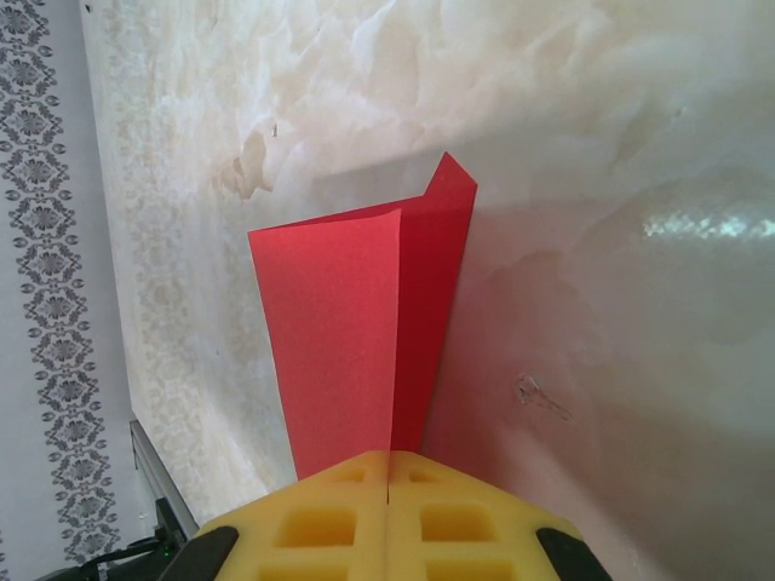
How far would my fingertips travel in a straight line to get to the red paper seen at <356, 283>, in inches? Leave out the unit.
1.8
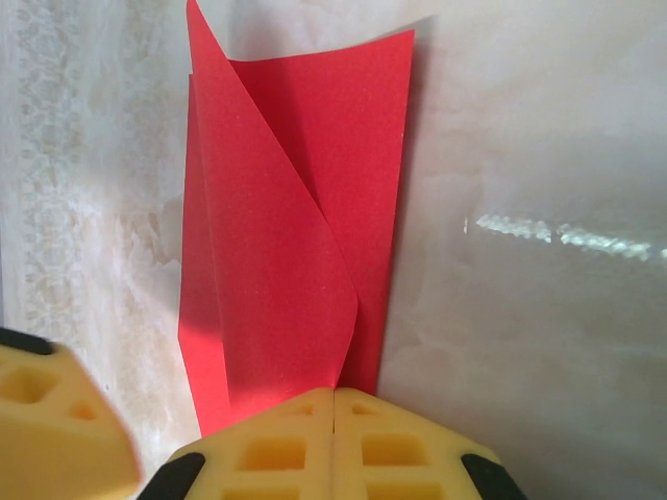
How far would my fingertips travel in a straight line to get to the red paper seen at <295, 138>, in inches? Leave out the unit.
2.5
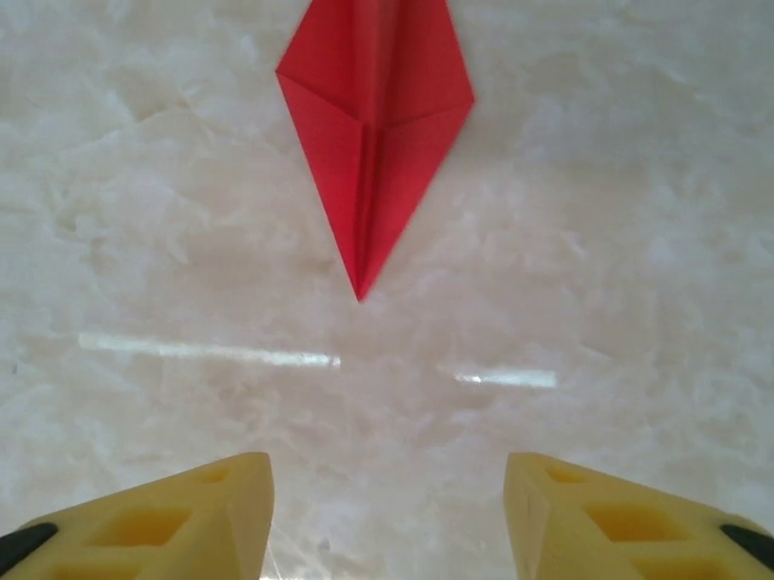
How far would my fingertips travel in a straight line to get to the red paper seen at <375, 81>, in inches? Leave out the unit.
9.5
